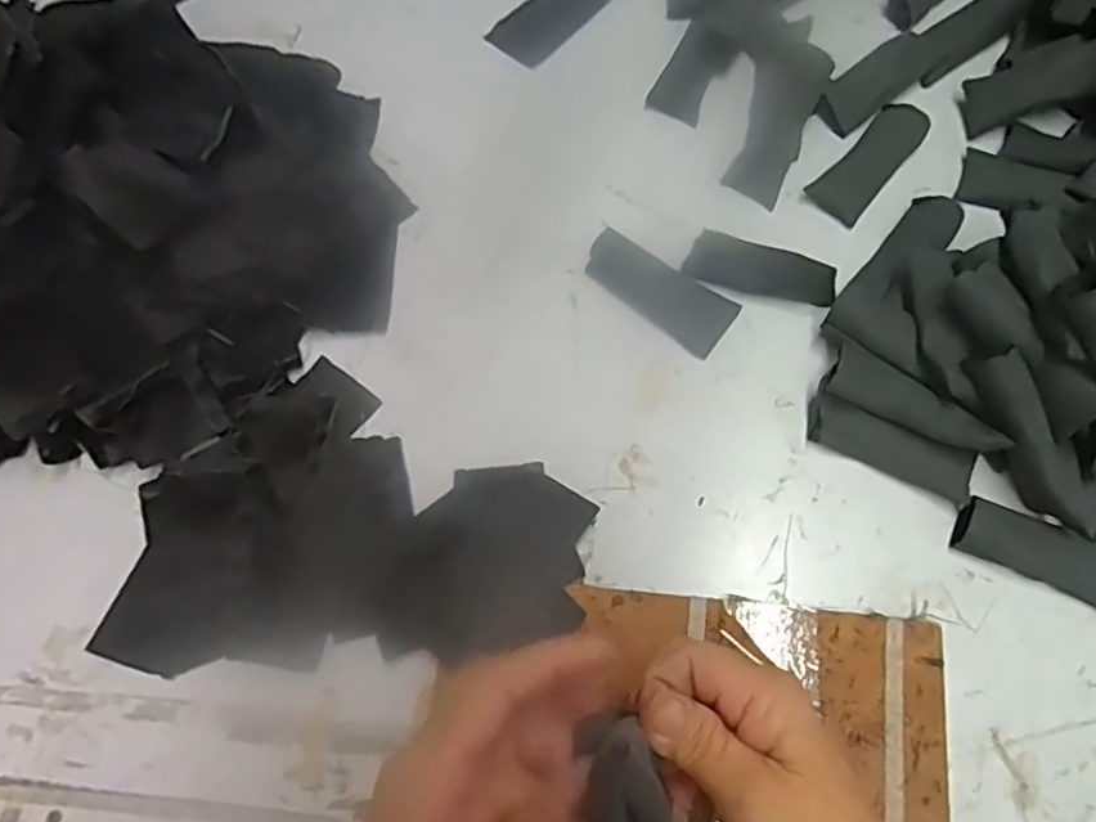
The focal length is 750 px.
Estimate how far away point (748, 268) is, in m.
0.492
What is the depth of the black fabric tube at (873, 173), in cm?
53.8
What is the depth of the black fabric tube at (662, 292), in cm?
49.6
